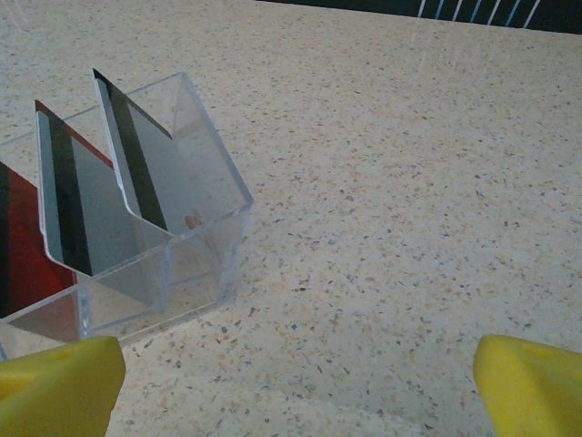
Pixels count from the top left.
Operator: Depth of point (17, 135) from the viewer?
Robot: Approx. 24.7 centimeters
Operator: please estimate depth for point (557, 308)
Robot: Approx. 17.9 centimeters
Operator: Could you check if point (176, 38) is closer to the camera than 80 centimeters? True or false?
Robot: True
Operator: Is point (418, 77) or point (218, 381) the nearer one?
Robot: Point (218, 381)
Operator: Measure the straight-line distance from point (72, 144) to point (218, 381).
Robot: Approx. 12.4 centimeters
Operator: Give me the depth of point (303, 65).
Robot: Approx. 31.5 centimeters
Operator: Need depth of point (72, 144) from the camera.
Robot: Approx. 15.9 centimeters
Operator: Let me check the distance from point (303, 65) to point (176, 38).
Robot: Approx. 12.8 centimeters
